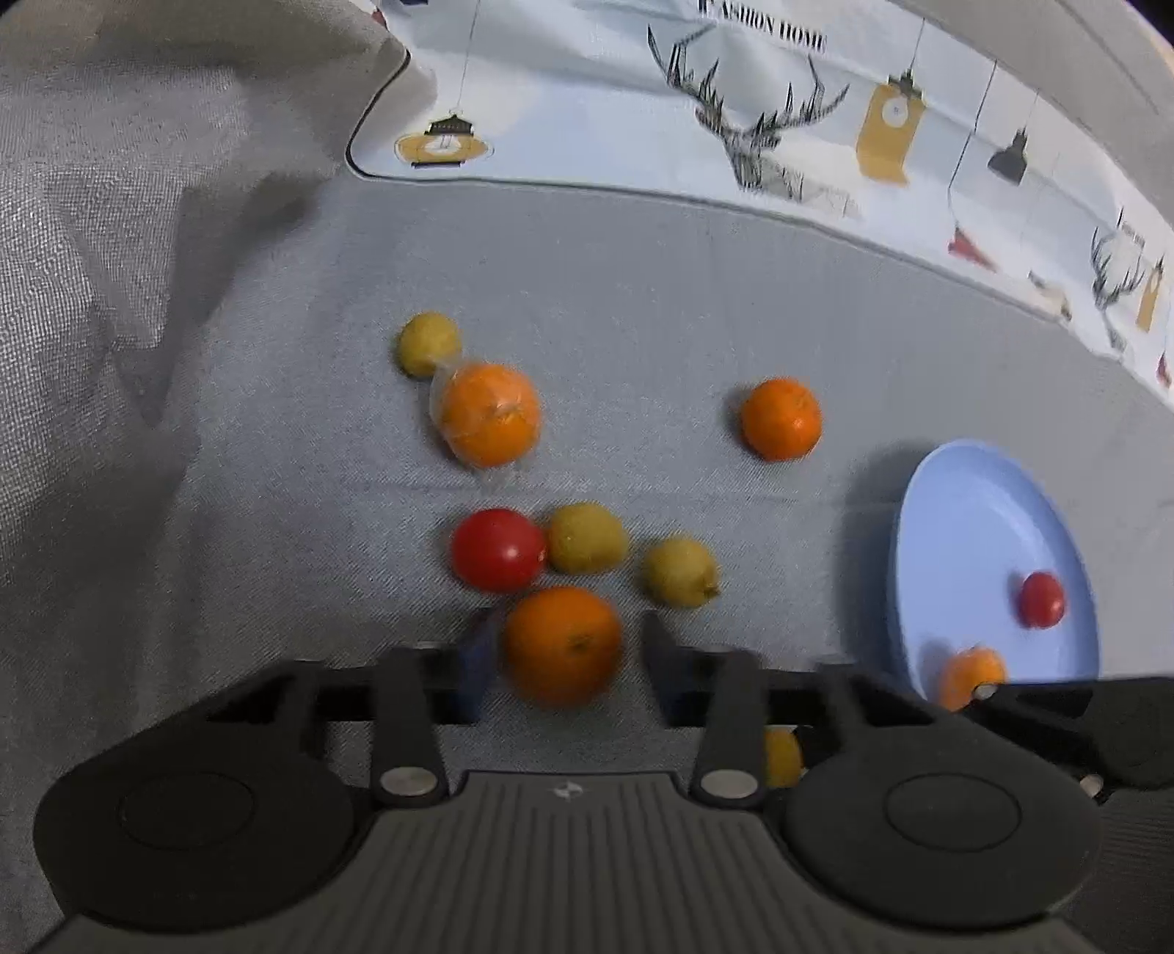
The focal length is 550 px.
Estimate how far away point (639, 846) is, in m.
0.050
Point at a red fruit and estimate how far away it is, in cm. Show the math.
Position in the image: (499, 548)
Edges: (450, 550), (545, 550)
Size in the image = 545 - 450 = 95 px
True size ≈ 3.1 cm
Depth = focal length * true size / size in the image = 550 * 3.1 / 95 = 17.9 cm
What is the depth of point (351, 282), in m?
0.239
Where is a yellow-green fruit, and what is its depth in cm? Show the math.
Position in the image: (585, 534)
Edges: (547, 539), (627, 537)
Size in the image = sqrt((627 - 547)^2 + (539 - 537)^2) = 80 px
True size ≈ 2.9 cm
Depth = focal length * true size / size in the image = 550 * 2.9 / 80 = 19.9 cm
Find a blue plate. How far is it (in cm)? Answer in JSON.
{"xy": [976, 525], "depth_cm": 25.0}
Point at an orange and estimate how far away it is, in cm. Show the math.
Position in the image: (560, 641)
Edges: (562, 587), (562, 707)
Size in the image = 707 - 587 = 120 px
True size ≈ 3.4 cm
Depth = focal length * true size / size in the image = 550 * 3.4 / 120 = 15.6 cm
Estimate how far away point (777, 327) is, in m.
0.285
